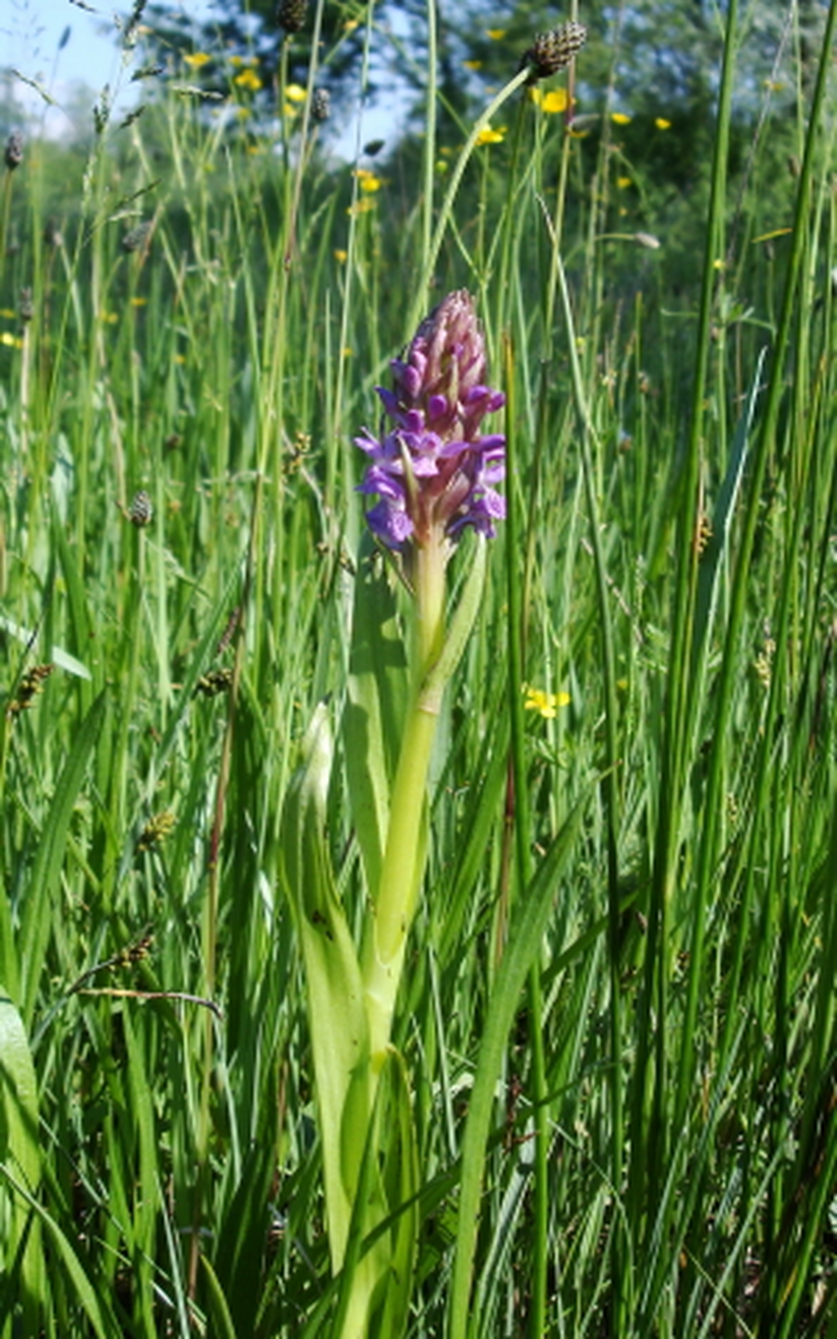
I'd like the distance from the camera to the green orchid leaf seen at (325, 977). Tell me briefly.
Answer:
Maybe 51.3 centimeters.
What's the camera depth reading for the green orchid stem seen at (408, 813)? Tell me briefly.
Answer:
51.8 centimeters.
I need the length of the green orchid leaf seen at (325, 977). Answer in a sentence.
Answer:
It's 13.8 centimeters long.
